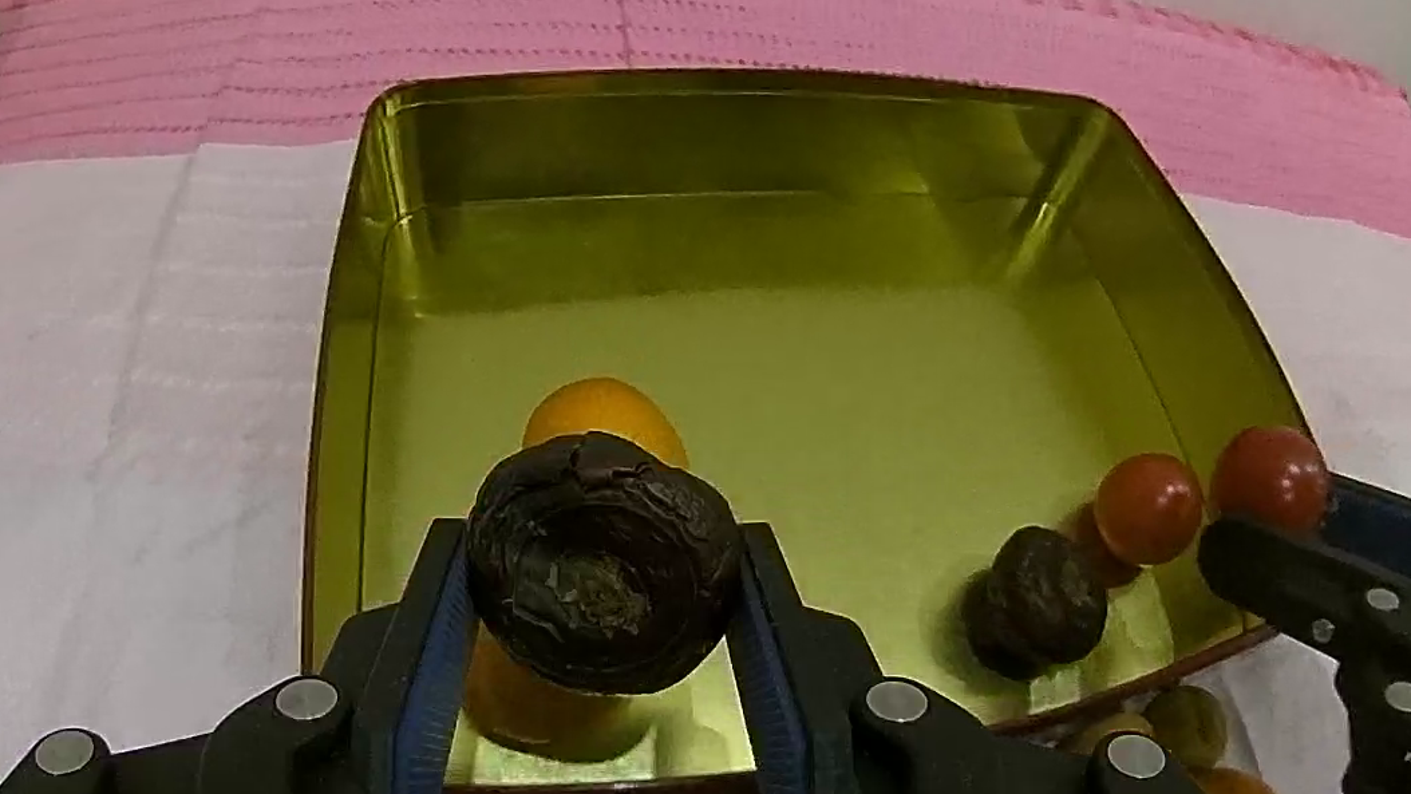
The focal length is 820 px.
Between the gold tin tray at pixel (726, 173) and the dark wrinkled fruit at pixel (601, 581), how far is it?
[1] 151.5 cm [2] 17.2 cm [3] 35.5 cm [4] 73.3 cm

[2] 17.2 cm

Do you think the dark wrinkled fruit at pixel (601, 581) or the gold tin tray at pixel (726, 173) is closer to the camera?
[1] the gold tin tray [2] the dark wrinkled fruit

[2] the dark wrinkled fruit

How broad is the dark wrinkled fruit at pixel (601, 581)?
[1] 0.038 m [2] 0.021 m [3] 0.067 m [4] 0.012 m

[1] 0.038 m

